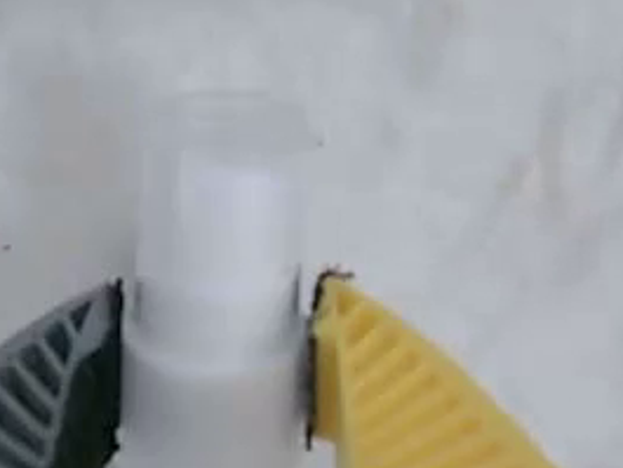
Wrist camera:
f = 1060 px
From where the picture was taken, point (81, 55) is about 16.9 cm away.
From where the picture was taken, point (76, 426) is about 11.2 cm away.
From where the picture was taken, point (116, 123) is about 17.0 cm away.
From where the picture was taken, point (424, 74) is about 16.8 cm away.
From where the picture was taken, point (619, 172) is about 16.8 cm away.
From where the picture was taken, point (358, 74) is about 16.8 cm away.
